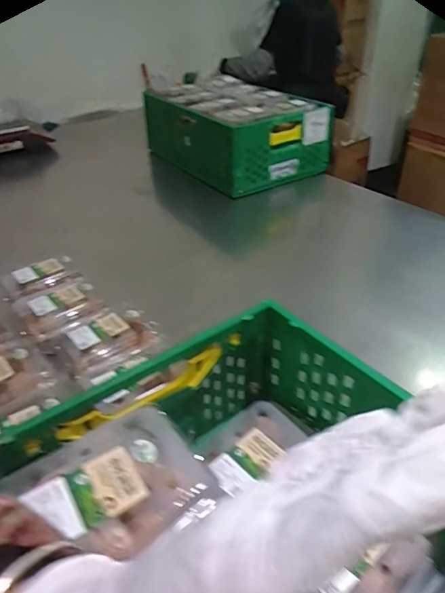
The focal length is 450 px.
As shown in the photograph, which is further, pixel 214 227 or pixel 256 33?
pixel 256 33

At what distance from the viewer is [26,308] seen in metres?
0.836

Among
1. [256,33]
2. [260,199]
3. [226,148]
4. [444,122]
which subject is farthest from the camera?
[444,122]

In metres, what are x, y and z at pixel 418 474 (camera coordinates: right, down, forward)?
(0.052, 0.048, 0.120)

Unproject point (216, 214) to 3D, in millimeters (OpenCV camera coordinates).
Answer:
(-20, -262, 1427)

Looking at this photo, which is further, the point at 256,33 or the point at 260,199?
the point at 256,33

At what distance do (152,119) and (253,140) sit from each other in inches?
16.74

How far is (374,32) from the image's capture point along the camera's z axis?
2.343 m

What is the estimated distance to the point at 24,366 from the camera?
0.734 meters

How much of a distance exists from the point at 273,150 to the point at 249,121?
0.137 m

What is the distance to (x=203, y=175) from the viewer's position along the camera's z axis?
140.8 centimetres

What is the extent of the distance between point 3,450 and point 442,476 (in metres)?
0.431

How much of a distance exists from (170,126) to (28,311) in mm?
855

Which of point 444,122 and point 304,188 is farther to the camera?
point 444,122

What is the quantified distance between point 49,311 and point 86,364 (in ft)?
0.556

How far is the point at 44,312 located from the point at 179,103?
896 millimetres

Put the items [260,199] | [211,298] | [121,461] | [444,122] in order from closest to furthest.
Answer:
[121,461]
[260,199]
[211,298]
[444,122]

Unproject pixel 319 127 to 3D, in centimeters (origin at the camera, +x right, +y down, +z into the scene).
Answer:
(29.6, -51.2, 136.5)

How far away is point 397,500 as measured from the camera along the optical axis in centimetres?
11.7

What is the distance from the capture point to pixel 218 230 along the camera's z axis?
1453 millimetres

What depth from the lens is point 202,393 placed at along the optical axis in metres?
0.608

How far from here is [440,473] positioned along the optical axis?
11.8 centimetres

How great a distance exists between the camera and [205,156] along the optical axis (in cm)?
133.5
